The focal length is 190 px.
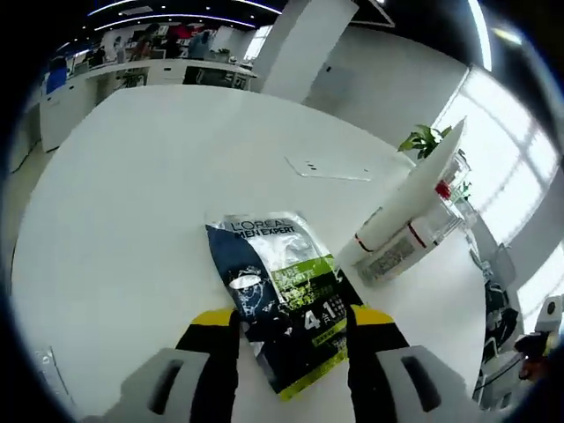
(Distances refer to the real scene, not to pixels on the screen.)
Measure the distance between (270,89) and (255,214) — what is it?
96.79 inches

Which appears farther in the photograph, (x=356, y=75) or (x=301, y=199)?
(x=356, y=75)

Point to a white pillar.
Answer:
(304, 45)

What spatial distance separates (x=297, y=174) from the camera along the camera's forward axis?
27.9cm

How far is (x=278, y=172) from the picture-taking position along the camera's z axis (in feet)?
0.861

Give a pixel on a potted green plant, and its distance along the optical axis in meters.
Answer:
(427, 139), 0.699 meters

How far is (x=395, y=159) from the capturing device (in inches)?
34.33

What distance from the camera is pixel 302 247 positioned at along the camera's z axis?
176 millimetres

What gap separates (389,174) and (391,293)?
1.651 feet

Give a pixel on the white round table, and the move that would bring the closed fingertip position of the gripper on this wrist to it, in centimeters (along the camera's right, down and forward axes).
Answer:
(131, 204), offset (-15.1, -6.9, 0.6)

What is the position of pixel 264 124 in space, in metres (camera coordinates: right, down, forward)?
(-0.059, -0.226, 0.381)

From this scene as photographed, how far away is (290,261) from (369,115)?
276.6cm

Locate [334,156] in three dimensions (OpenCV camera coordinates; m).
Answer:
(0.104, -0.159, 0.413)

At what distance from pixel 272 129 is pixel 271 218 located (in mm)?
279

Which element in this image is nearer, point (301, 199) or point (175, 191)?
point (175, 191)

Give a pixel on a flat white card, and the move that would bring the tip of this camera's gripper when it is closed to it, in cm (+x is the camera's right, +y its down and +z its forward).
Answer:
[330,167], offset (8.3, -16.1, 22.8)

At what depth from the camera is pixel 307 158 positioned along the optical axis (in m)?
0.339

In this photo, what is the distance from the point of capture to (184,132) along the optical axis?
0.241 m

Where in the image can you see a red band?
(417, 235)

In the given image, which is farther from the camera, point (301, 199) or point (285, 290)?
point (301, 199)

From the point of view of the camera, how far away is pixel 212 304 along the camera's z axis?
0.115m

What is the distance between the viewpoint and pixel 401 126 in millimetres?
1860
